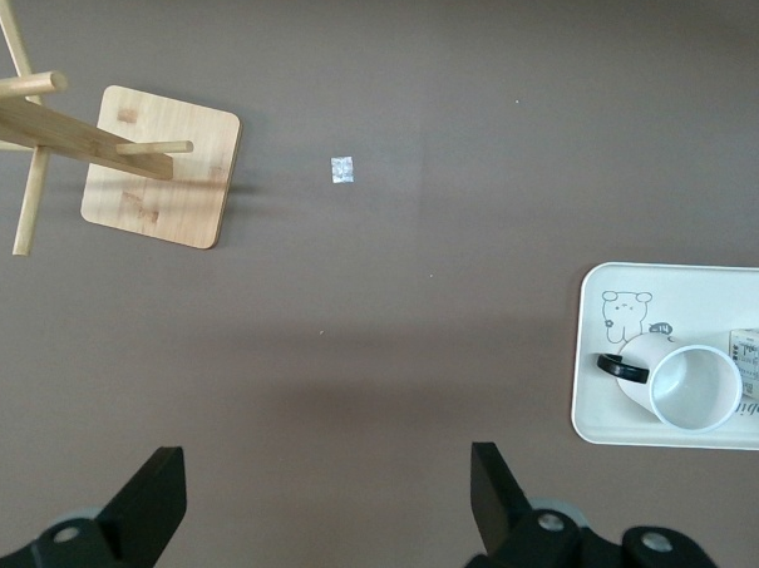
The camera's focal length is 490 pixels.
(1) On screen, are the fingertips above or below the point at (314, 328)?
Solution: Below.
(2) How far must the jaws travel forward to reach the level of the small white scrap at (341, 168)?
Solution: Approx. 418 mm.
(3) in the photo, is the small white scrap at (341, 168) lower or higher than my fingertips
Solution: Higher.
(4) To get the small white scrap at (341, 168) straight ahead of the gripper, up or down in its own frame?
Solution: Up.
